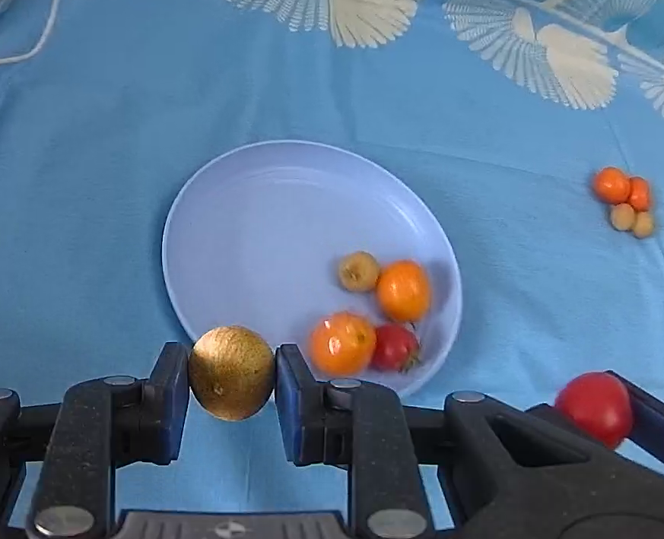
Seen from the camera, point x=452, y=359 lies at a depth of 36.5 centimeters.
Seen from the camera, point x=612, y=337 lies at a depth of 41.8 centimeters.
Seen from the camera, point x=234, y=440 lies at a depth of 29.4 centimeters.
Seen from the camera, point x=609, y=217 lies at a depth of 49.6 centimeters.
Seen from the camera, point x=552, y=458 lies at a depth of 8.4 centimeters.
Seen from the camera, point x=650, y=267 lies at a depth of 47.9 centimeters.
